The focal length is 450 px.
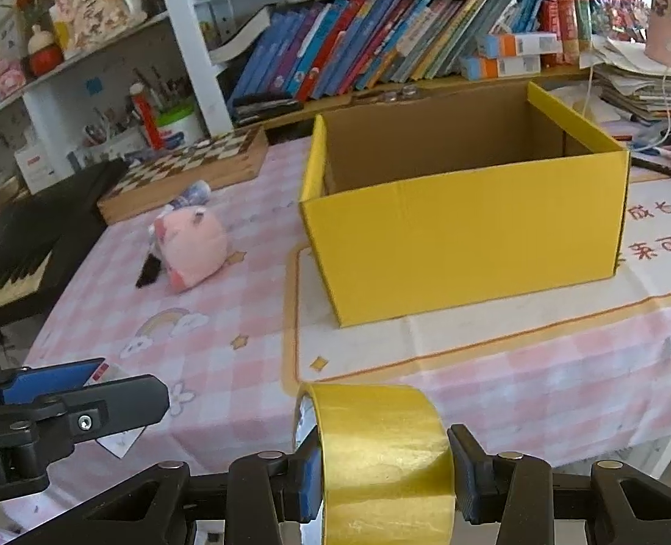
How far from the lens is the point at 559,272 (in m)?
0.330

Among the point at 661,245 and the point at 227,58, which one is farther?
the point at 227,58

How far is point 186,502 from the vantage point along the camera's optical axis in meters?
0.078

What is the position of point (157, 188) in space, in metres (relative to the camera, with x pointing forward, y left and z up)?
(0.685, 0.285, 0.138)

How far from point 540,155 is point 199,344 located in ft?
1.305

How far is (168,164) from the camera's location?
2.397 feet

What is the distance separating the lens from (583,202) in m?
0.291

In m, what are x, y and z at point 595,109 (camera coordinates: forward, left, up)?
(0.630, -0.415, 0.283)

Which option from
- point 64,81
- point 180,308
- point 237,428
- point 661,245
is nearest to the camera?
point 237,428

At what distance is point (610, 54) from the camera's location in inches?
24.06

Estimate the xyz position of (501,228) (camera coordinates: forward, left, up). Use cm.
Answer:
(30.6, -11.5, 3.3)

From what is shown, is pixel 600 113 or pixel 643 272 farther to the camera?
pixel 600 113

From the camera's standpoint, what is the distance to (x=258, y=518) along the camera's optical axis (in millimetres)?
66

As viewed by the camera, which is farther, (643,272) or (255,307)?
(255,307)

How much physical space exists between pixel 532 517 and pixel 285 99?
0.844 m

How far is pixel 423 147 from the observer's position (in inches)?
19.09

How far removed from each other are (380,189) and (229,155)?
1.460 feet

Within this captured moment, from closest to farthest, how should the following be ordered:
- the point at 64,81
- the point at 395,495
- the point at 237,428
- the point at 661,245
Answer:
the point at 395,495 < the point at 237,428 < the point at 661,245 < the point at 64,81

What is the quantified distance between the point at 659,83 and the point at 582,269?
47.4 centimetres

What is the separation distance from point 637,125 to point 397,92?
0.385 m

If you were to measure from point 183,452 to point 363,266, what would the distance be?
0.208 m

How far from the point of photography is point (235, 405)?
1.082 feet

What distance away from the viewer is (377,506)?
3.93 inches
